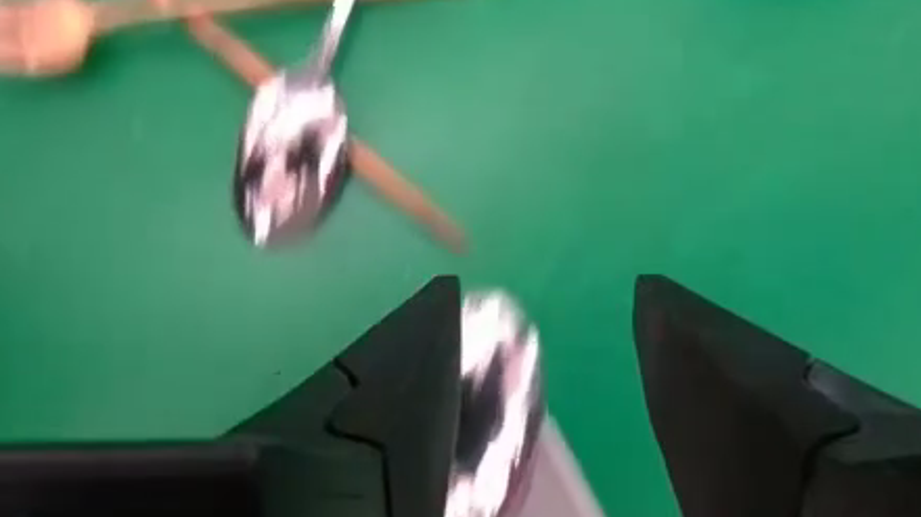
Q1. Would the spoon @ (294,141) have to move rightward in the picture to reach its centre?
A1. yes

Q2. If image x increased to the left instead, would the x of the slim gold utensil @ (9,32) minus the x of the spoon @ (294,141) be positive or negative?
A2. positive

